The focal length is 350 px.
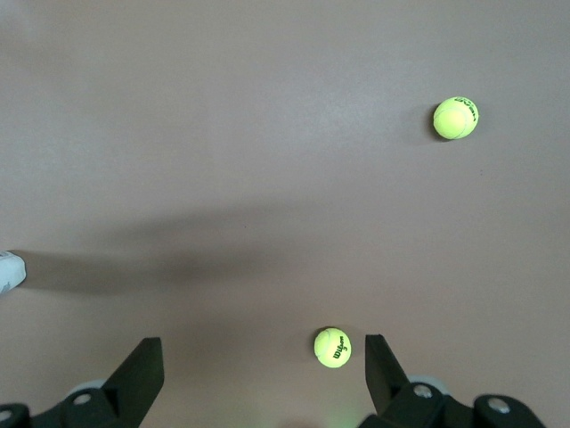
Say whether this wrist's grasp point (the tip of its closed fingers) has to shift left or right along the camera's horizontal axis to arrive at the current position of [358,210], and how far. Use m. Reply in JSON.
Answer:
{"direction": "right", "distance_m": 0.140}

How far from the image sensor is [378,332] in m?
0.671

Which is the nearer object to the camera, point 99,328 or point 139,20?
point 139,20

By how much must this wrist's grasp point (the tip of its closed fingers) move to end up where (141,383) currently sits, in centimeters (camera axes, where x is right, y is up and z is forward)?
(-4.3, -0.3, -3.7)

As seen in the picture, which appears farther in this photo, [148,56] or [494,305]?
[494,305]

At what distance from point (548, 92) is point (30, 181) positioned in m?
0.930

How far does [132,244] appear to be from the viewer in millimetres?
647

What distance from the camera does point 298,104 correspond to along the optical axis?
595 millimetres

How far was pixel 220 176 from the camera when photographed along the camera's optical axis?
0.621 m

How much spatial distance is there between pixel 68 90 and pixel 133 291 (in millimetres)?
381

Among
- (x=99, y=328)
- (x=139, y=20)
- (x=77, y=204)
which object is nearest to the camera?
(x=139, y=20)

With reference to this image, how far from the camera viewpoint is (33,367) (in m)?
0.698

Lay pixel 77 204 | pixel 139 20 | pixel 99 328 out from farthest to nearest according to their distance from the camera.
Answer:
pixel 99 328, pixel 77 204, pixel 139 20

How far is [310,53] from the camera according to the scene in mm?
579

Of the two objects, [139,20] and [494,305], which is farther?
[494,305]

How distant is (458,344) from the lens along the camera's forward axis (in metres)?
0.673

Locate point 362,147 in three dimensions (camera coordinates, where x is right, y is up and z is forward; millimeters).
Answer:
(132, 119, 607)

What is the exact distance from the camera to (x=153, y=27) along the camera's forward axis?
0.575m

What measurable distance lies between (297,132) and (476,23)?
34.4 centimetres

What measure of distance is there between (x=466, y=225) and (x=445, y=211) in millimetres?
47

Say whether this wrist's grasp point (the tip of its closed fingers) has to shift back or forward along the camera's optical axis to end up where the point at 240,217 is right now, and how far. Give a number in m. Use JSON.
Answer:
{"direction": "forward", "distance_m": 0.470}

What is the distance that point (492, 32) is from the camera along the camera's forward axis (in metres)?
0.567

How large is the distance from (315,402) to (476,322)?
35.7 centimetres

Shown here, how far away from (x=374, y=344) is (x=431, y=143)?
1.786ft

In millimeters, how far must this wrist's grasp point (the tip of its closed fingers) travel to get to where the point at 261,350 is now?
562

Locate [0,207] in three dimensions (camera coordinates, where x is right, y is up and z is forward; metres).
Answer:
(-0.536, 0.015, 0.638)

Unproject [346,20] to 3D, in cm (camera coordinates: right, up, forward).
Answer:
(9.8, 32.4, 56.8)
